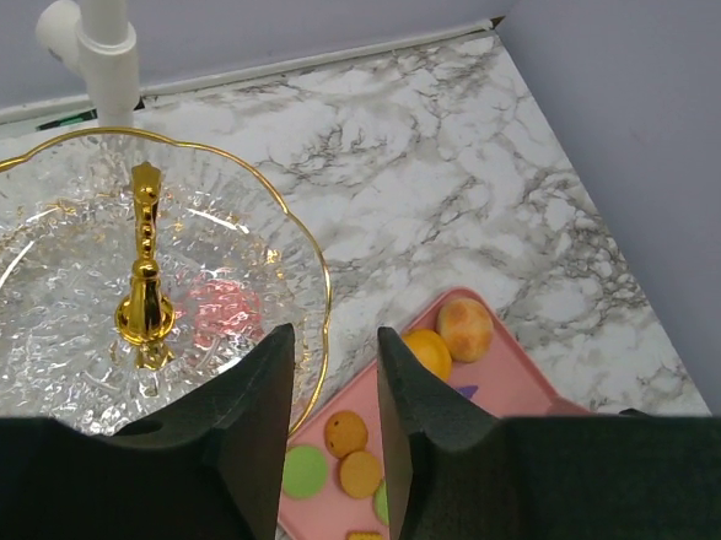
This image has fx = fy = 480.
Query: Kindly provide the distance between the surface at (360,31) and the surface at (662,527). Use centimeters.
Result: In the real scene, the surface at (360,31) and the surface at (662,527) are separated by 63.8 cm, point to point.
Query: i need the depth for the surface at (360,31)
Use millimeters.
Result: Looking through the camera, the surface at (360,31) is about 588 mm away.
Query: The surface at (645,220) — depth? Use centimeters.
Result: Measured from the camera, the surface at (645,220) is 65.2 cm away.
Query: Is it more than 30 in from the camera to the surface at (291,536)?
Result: No.
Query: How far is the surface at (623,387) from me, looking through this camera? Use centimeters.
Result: The surface at (623,387) is at a depth of 59.5 cm.
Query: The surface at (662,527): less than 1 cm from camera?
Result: No.
